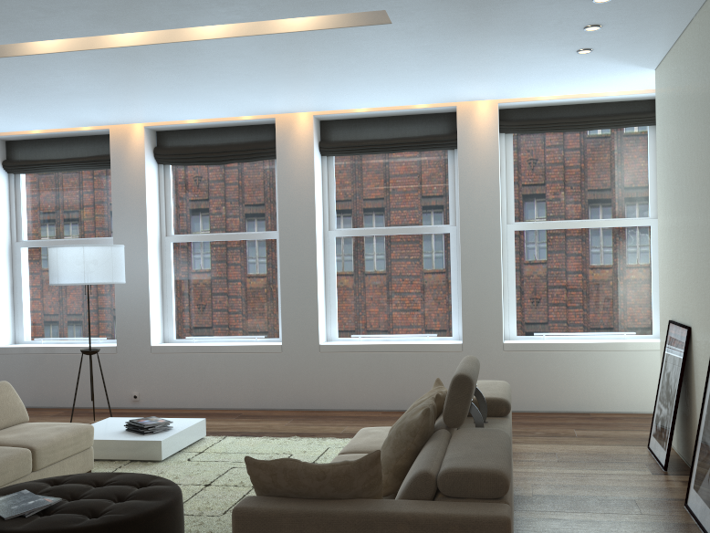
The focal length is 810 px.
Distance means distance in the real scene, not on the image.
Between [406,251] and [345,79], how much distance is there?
226 cm

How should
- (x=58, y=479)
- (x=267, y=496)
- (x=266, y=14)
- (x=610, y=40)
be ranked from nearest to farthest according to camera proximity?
(x=267, y=496) < (x=58, y=479) < (x=266, y=14) < (x=610, y=40)

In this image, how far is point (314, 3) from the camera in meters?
4.76

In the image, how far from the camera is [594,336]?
26.3ft

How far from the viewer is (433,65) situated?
6.30m

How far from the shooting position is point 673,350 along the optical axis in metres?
5.85

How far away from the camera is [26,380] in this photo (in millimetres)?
8854

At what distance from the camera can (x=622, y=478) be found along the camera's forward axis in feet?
17.6

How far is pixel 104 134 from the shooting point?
8.98 m

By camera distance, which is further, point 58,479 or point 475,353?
point 475,353

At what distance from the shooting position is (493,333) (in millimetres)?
7890

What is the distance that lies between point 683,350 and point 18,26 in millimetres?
4829

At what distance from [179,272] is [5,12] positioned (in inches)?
173

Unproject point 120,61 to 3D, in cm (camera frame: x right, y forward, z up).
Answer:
(-171, 593, 149)

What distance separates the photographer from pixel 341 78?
6669 millimetres

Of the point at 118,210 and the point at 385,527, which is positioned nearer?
the point at 385,527

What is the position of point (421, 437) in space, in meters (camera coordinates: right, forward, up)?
(0.30, 3.60, -0.76)

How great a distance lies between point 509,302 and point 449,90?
2.26 meters

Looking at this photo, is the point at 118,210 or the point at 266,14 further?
the point at 118,210

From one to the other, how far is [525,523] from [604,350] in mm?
3569

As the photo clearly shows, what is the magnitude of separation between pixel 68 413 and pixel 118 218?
2118mm

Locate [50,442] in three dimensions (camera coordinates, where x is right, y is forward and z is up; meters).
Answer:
(-1.99, 5.26, -1.15)

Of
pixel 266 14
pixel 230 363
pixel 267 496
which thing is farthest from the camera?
pixel 230 363
